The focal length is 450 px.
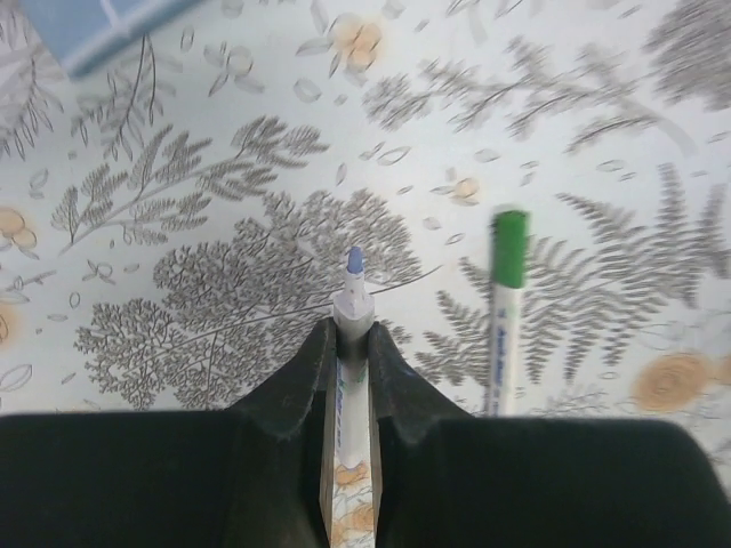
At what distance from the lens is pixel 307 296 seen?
0.191 metres

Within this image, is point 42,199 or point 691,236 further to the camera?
point 691,236

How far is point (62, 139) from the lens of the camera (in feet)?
0.511

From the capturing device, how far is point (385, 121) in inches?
6.37

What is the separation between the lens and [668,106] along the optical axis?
0.549 ft

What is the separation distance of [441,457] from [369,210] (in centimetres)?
14.2

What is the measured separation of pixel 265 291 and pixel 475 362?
104 mm

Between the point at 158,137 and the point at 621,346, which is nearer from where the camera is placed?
the point at 158,137

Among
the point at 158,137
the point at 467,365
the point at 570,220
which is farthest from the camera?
the point at 467,365

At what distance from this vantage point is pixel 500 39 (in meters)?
0.153

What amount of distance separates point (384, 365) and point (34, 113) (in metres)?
0.148

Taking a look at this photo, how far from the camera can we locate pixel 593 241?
0.190m

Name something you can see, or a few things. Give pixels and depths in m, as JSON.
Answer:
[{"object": "slim white pen", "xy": [354, 299], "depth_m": 0.135}]

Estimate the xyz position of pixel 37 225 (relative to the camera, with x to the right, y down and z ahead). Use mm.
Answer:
(-121, -20, 168)

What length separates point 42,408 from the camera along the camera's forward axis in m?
0.205

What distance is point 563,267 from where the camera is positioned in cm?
19.5

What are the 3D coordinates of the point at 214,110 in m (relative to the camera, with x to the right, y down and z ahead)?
(-0.050, -0.059, 0.156)

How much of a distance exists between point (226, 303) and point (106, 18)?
0.107 metres
